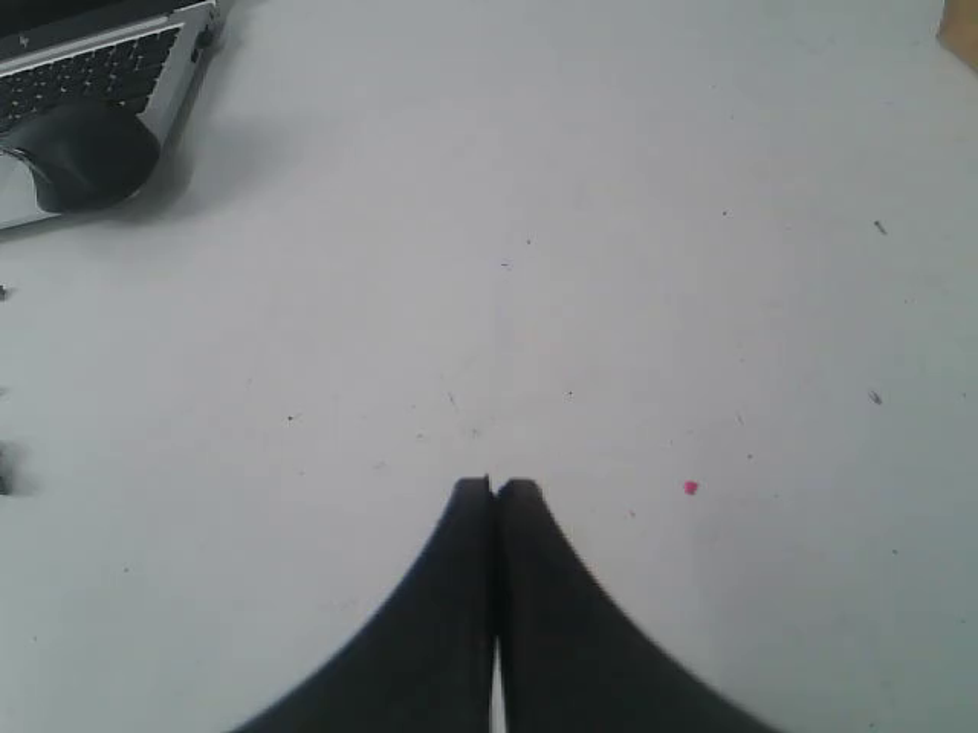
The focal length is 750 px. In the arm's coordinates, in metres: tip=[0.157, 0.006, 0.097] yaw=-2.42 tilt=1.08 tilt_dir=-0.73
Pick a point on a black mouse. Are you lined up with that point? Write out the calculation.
Black mouse: pixel (89, 153)
Where the gripper would land if lowered straight down: (583, 713)
Offset right in the image ≈ -0.229 m
Offset up in the image ≈ 0.272 m
Image right, in the arm's axes = (cos(yaw), sin(yaw)) = (cos(-2.42), sin(-2.42)) = (-0.751, -0.661)
Image up, in the arm's axes = (-sin(yaw), cos(yaw)) = (0.661, -0.751)
Move = offset right × image right + offset up × image up = -0.229 × (-0.751, -0.661) + 0.272 × (0.661, -0.751) = (0.352, -0.053) m
Target = tip + move = (0.157, 0.006) + (0.352, -0.053) = (0.509, -0.047) m
Length of the move = √(0.352² + (-0.053)²) = 0.356 m
Lined up (within 0.02 m)? 0.356 ≥ 0.02, so no
